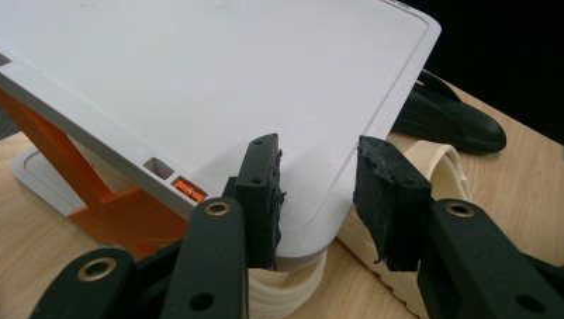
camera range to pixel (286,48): 7 in
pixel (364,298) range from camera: 10 in
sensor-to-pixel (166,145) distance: 4 in
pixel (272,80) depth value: 6 in
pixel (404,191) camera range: 3 in
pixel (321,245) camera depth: 4 in
